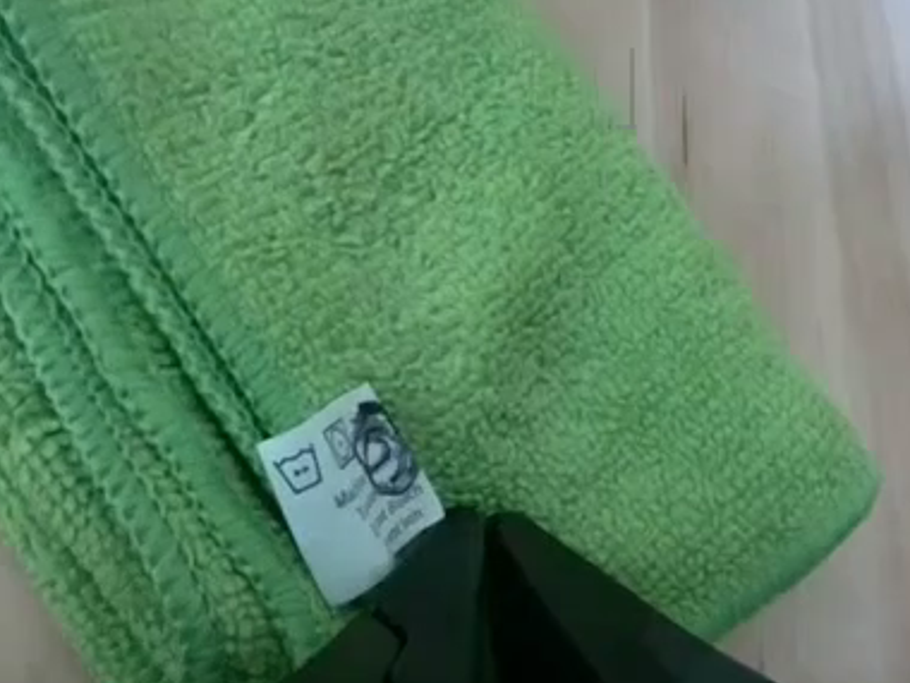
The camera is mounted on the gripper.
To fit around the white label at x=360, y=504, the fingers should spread 0.6 inches.
